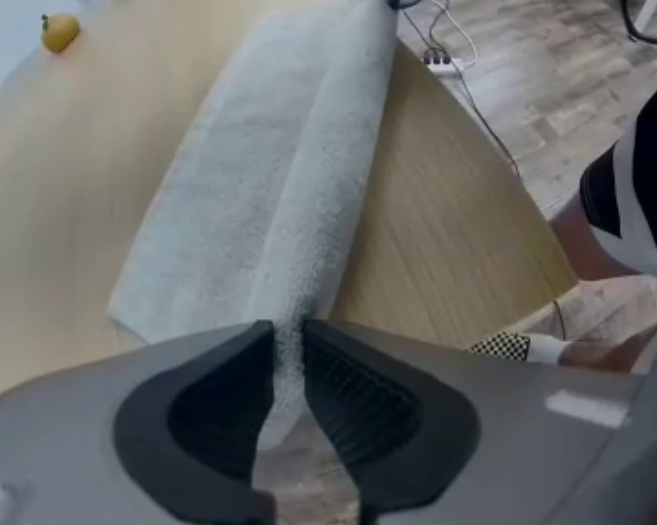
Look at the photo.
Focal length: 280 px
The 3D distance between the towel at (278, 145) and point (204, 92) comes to 10.2 cm.
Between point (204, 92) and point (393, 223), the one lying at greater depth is point (204, 92).
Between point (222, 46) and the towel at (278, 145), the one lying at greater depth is point (222, 46).
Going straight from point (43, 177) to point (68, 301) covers 19.0 cm.
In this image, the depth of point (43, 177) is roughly 21.6 cm.
